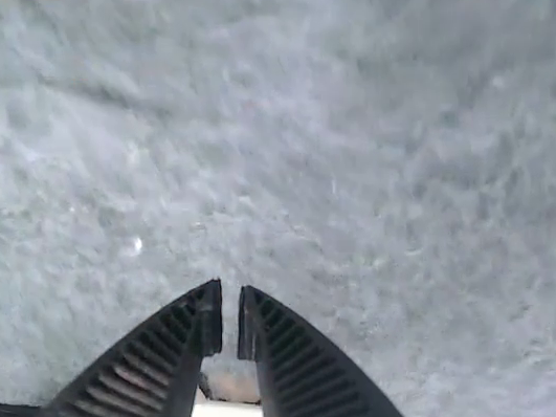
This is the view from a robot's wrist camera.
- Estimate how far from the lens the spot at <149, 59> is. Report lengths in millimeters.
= 176
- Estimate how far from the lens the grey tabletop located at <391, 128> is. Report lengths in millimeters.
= 186
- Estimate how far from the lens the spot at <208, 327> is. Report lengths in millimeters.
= 109
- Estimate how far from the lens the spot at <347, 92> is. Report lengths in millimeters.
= 180
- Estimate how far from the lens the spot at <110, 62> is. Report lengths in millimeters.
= 176
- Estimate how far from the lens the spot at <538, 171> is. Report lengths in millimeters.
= 192
